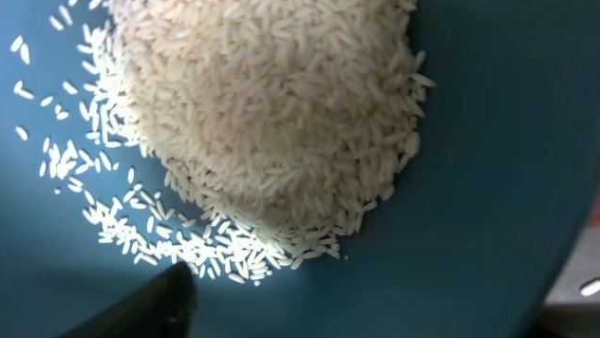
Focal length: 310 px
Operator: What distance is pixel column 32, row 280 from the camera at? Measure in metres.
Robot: 0.119m
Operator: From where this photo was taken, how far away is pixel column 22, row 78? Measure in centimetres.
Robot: 11.9cm
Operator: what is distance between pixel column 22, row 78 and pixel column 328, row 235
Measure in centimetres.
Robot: 13.0cm
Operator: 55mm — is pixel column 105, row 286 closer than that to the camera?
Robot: no
